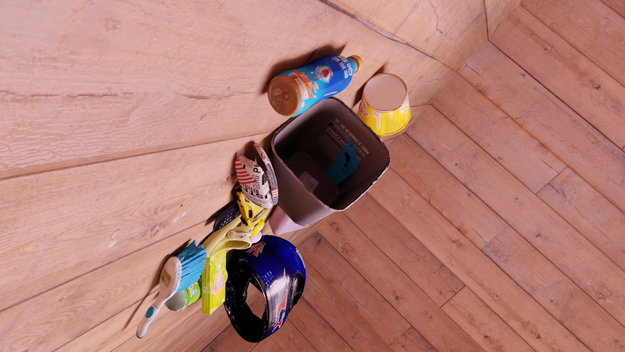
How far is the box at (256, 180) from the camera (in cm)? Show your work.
Edges: (253, 143), (270, 208)
True size parallel to the image plane: about 12.6 cm
Size in the image = sqrt((270 - 253)^2 + (208 - 143)^2) = 67 px
Focal length: about 450 px
Distance = focal length * true size / size in the image = 450 * 12.6 / 67 = 84.6 cm
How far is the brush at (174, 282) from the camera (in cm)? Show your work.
Edges: (207, 255), (137, 327)
True size parallel to the image plane: about 22.1 cm
Size in the image = sqrt((207 - 137)^2 + (327 - 255)^2) = 100 px
Distance = focal length * true size / size in the image = 450 * 22.1 / 100 = 99.5 cm
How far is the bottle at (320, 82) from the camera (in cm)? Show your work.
Edges: (269, 103), (361, 58)
True size parallel to the image plane: about 16.3 cm
Size in the image = sqrt((361 - 269)^2 + (103 - 58)^2) = 102 px
Distance = focal length * true size / size in the image = 450 * 16.3 / 102 = 71.9 cm
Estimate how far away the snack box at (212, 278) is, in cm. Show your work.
Edges: (214, 254), (214, 311)
True size parallel to the image plane: about 14.3 cm
Size in the image = 311 - 254 = 57 px
Distance = focal length * true size / size in the image = 450 * 14.3 / 57 = 112.9 cm
